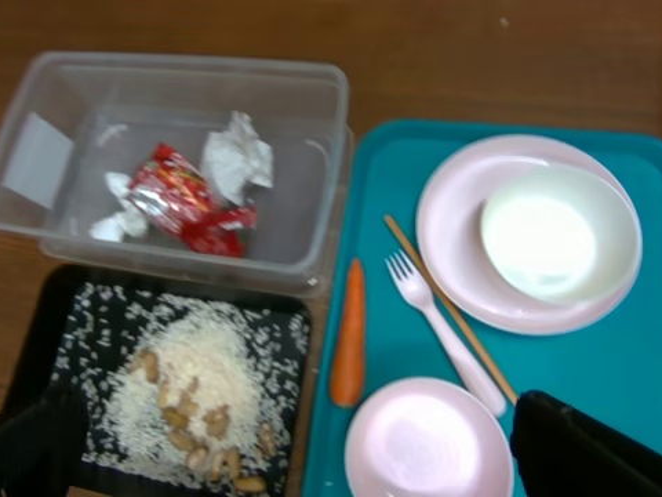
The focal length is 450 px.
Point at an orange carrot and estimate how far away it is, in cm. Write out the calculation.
Location: (348, 366)
Edges: (345, 406), (352, 261)
Size in the image = sqrt((352 - 345)**2 + (406 - 261)**2) = 145 px
Actual size ~ 12.8 cm
Depth = focal length * actual size / size in the image = 450 * 12.8 / 145 = 39.7 cm
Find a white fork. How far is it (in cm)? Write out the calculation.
Location: (408, 280)
Edges: (391, 255), (499, 414)
Size in the image = sqrt((499 - 391)**2 + (414 - 255)**2) = 192 px
Actual size ~ 16.2 cm
Depth = focal length * actual size / size in the image = 450 * 16.2 / 192 = 38.0 cm
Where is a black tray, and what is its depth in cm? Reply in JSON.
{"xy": [35, 351], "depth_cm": 42.2}
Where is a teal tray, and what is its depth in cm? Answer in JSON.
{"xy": [624, 367], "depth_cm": 36.7}
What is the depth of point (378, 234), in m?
0.434
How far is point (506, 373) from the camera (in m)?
0.380
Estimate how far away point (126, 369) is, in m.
0.431
